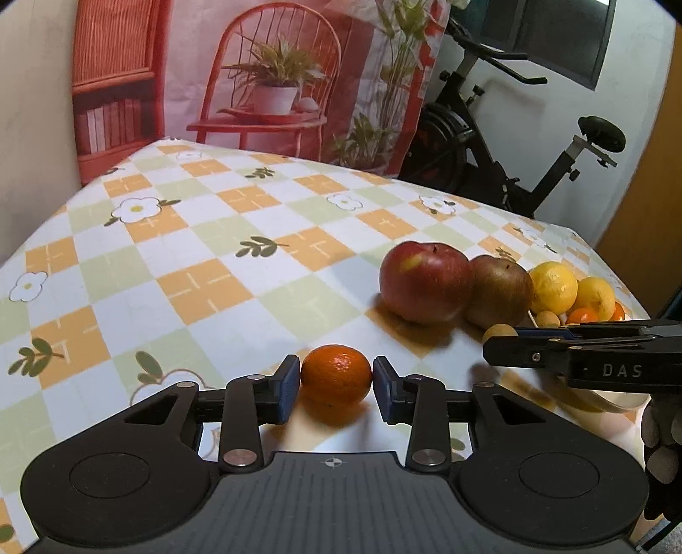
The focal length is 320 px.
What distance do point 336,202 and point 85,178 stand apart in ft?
2.012

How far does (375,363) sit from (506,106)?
1.626 metres

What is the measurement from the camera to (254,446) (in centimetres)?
6.4

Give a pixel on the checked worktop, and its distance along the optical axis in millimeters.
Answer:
(203, 238), 265 millimeters

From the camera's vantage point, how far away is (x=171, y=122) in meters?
0.612

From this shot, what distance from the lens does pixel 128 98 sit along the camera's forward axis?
19.54 inches

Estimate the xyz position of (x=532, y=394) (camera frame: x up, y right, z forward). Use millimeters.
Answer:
(-90, 151, 206)

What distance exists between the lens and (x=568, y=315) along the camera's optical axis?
10.39 inches

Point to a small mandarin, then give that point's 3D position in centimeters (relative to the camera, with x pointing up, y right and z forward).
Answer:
(336,375), at (-4.5, -0.2, 14.0)

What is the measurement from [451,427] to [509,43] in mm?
1861

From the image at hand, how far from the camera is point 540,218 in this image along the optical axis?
4.382 feet

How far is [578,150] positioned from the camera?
891 mm

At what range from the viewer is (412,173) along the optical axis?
56.71 inches

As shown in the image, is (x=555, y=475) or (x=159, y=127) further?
(x=159, y=127)

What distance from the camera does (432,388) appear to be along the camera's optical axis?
95 mm

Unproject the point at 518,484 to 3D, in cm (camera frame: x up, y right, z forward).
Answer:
(-4.0, 3.5, 4.5)

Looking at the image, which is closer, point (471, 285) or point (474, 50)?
point (471, 285)

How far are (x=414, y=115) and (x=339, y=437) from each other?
134.9cm

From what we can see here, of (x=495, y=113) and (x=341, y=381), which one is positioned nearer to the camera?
(x=341, y=381)
